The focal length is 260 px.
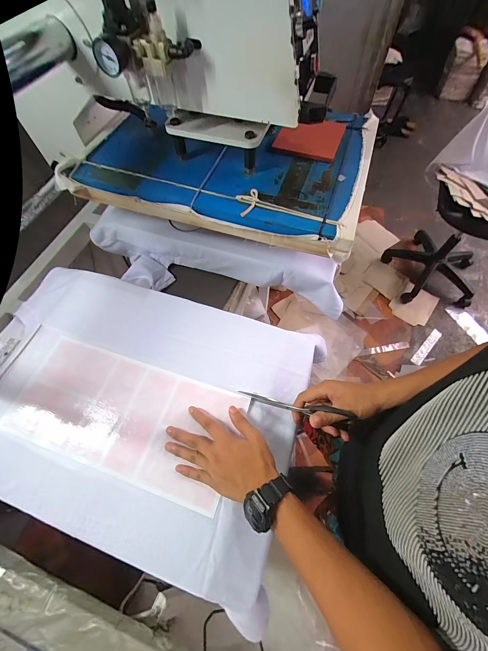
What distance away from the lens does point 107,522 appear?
1.216 ft

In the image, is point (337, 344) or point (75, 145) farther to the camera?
point (337, 344)

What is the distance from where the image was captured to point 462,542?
0.676 feet

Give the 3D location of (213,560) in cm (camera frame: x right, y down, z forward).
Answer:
(-4.0, 31.3, 35.2)

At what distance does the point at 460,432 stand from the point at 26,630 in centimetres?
68.5

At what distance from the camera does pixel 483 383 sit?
0.747ft

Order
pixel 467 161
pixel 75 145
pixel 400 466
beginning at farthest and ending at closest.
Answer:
pixel 467 161 → pixel 75 145 → pixel 400 466

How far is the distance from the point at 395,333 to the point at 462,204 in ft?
2.15

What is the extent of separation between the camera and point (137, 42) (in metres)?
0.38

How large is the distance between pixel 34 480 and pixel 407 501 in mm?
503

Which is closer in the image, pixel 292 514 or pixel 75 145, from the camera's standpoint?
pixel 292 514

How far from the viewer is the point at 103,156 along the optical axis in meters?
0.63

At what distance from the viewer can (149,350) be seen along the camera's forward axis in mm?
493

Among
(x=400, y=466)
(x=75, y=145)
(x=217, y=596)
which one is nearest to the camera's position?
(x=400, y=466)

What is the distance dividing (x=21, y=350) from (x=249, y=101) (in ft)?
1.97

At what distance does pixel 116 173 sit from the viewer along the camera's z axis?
54.7 cm

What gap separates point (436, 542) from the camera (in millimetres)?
224

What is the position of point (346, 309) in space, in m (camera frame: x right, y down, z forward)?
(0.589, -0.094, 1.520)

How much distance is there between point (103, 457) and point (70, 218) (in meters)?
0.74

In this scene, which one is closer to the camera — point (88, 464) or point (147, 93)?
point (88, 464)

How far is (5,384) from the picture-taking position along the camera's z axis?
0.47 m

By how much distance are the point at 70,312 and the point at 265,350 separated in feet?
1.31

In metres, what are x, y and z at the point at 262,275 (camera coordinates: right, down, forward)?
(0.043, -0.116, 0.610)
